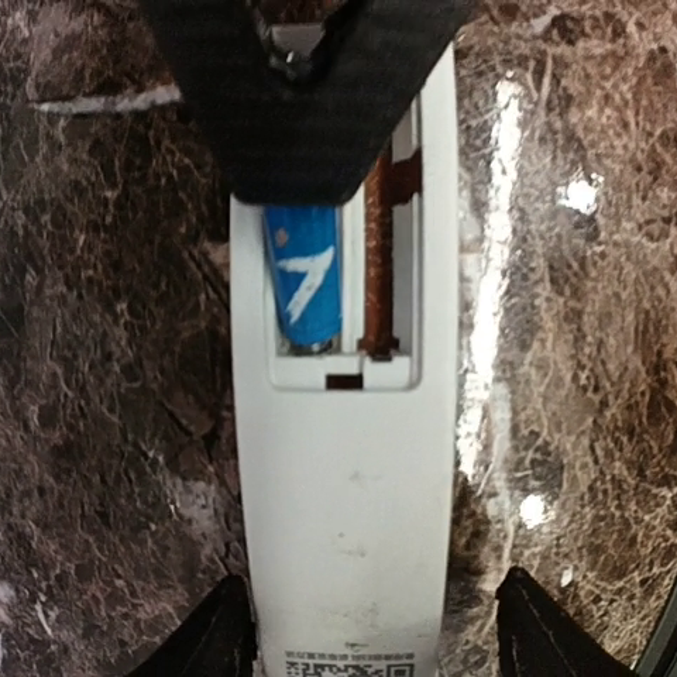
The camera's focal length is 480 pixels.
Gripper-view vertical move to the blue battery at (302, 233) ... up
